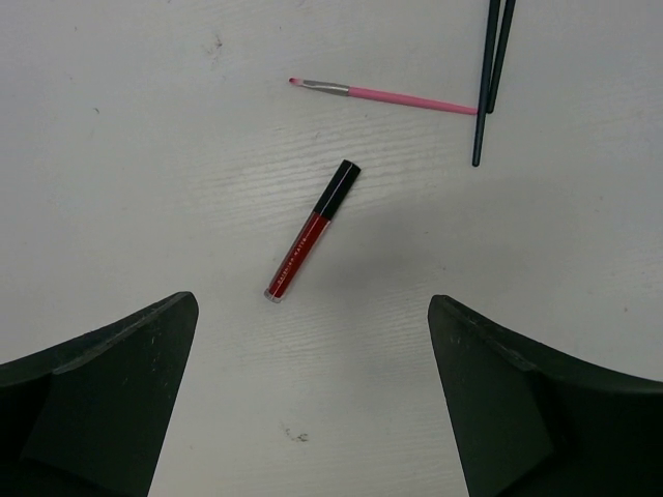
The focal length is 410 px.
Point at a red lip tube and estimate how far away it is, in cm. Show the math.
Location: (323, 212)
Edge pixels: (270, 300), (352, 164)
Span in the image = √((352 - 270)² + (300 - 164)²) = 159 px
True span ≈ 10.3 cm
Depth = focal length × true span / span in the image = 410 × 10.3 / 159 = 26.6 cm
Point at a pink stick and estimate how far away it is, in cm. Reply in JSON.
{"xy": [367, 93], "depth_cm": 25.2}
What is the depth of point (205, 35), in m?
0.260
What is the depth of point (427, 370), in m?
0.274
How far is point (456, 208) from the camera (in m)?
0.259
